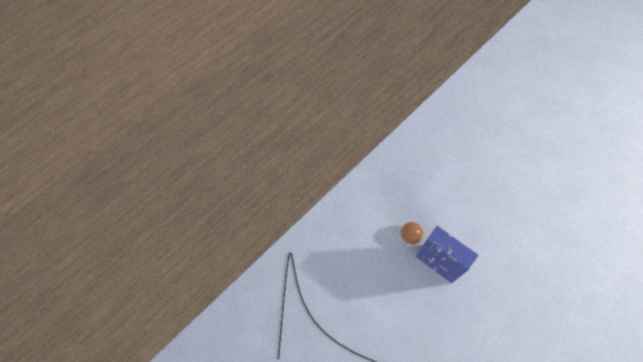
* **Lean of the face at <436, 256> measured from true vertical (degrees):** 0 deg
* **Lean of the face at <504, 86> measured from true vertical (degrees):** 90 deg
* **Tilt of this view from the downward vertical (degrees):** 23 deg
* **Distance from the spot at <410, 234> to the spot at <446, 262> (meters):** 0.094 m
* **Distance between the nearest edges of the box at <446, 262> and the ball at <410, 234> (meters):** 0.009 m
